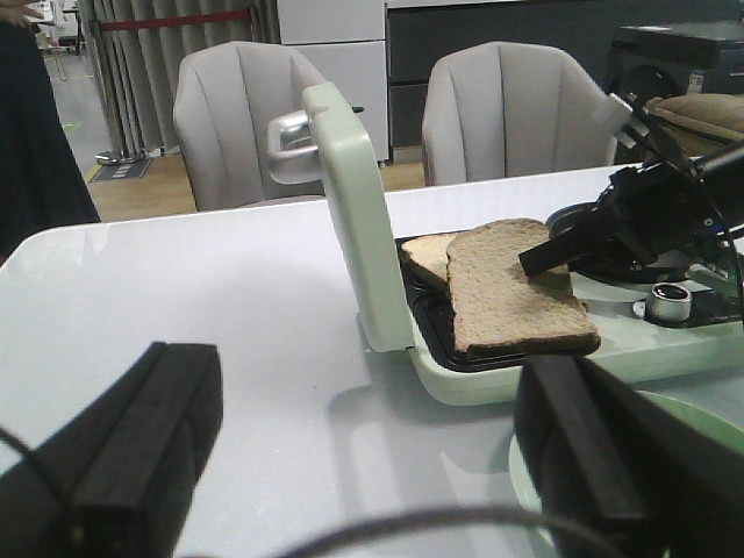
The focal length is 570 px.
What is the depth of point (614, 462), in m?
0.082
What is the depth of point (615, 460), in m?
0.082
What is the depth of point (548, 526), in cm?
8.2
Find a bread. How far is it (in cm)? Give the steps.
Pixel: (507, 313)
Edge pixels: (451, 294), (570, 281)
Apparent size = √((570 - 451)² + (294 - 281)²) = 120 px
Actual size ≈ 10.1 cm
Depth = focal length × actual size / apparent size = 570 × 10.1 / 120 = 48.0 cm
